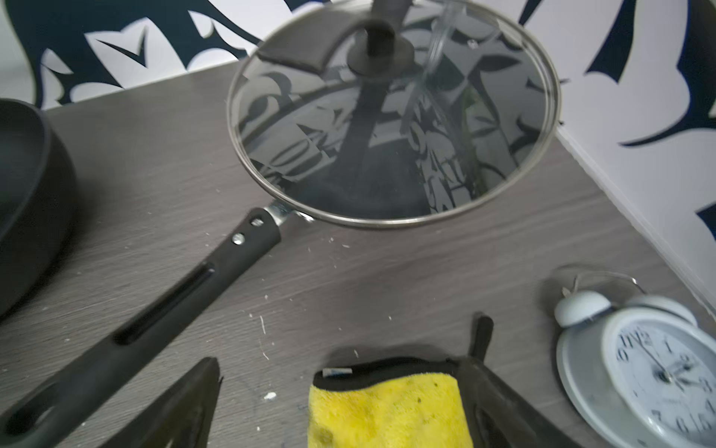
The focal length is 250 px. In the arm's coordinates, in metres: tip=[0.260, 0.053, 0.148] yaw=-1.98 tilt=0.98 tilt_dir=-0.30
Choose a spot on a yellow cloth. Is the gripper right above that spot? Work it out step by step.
Yellow cloth: pixel (387, 411)
Where the gripper would land: (369, 371)
Offset right in the image ≈ 0.014 m
Offset up in the image ≈ -0.024 m
Image right, in the arm's axes = (cos(yaw), sin(yaw)) = (cos(-1.98), sin(-1.98)) = (-0.398, -0.917)
Image up, in the arm's axes = (-sin(yaw), cos(yaw)) = (0.917, -0.398)
Move = offset right × image right + offset up × image up = 0.014 × (-0.398, -0.917) + (-0.024) × (0.917, -0.398) = (-0.028, -0.003) m
Target = tip + move = (0.260, 0.053) + (-0.028, -0.003) = (0.232, 0.050) m
Length of the move = √((-0.028)² + (-0.003)²) = 0.028 m
Lined up (within 0.02 m)? 0.028 ≥ 0.02, so no
